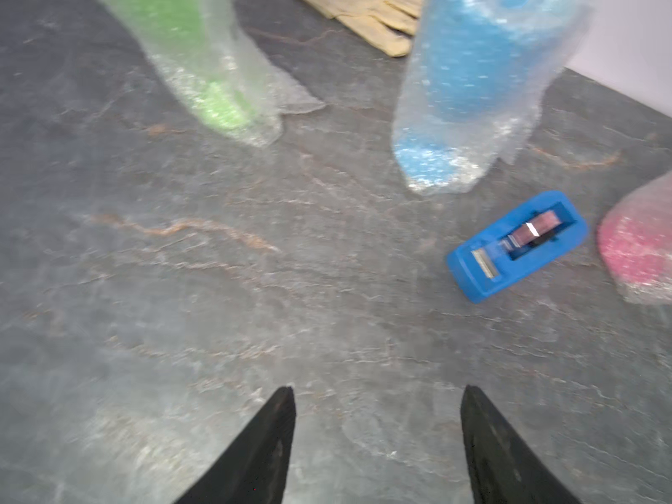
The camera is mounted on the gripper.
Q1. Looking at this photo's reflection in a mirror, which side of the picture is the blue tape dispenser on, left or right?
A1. left

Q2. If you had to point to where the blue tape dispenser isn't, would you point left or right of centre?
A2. left

